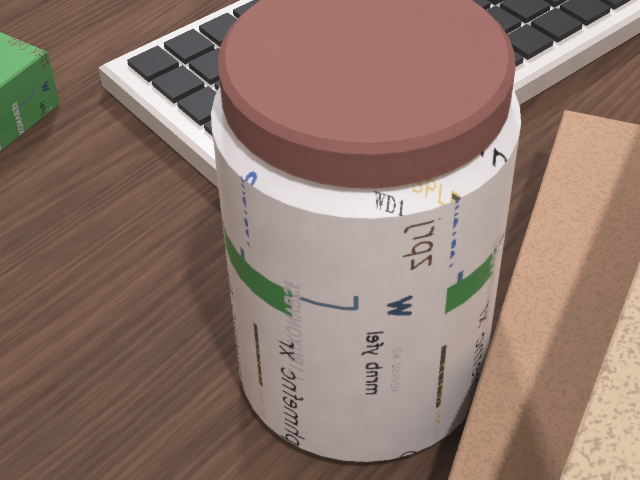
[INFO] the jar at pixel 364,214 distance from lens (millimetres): 276
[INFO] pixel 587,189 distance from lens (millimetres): 395
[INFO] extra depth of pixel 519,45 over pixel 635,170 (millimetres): 85
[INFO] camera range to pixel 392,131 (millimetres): 268
